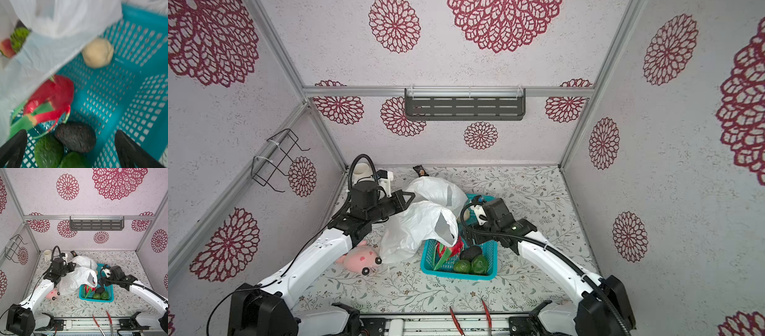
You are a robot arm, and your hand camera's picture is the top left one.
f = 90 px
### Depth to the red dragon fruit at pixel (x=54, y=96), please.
177 mm.

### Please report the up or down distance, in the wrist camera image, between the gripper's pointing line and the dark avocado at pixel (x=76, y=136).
85 mm down.

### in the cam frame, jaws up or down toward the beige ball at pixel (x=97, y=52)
Up.

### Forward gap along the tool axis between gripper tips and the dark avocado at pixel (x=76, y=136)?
57 mm.

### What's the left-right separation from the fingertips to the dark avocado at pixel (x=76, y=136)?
11 mm to the right.

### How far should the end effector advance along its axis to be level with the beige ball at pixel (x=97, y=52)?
143 mm.

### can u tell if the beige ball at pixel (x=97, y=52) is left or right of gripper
Right.

